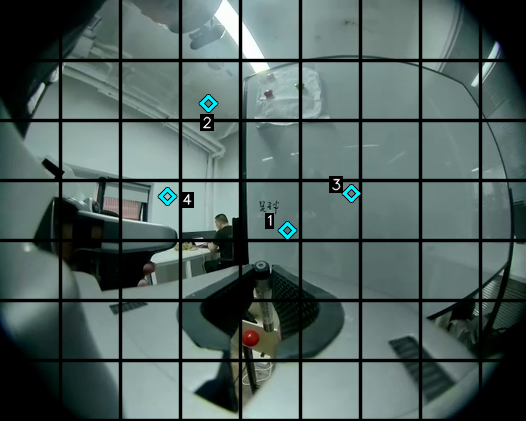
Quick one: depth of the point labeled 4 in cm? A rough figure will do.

180cm

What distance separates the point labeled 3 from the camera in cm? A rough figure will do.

22cm

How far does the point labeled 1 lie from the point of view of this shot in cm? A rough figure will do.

27cm

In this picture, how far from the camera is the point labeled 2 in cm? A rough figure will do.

196cm

